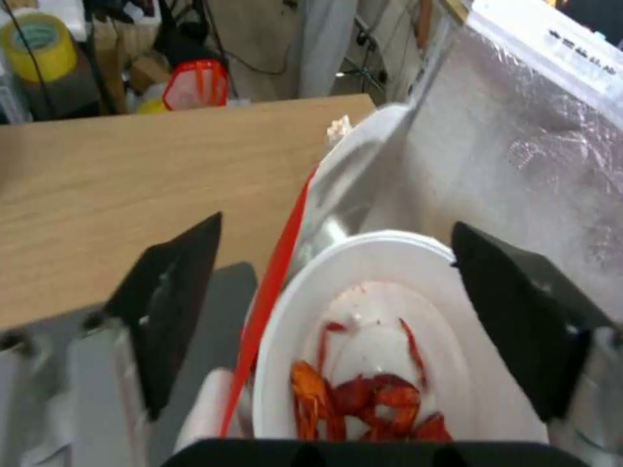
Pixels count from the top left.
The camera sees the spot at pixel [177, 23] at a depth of 182 centimeters.
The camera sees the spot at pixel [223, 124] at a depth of 59 centimeters.
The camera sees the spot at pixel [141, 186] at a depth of 48 centimeters.
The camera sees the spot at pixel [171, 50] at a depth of 160 centimeters.
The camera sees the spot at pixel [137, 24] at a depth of 150 centimeters.
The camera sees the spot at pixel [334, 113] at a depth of 69 centimeters.
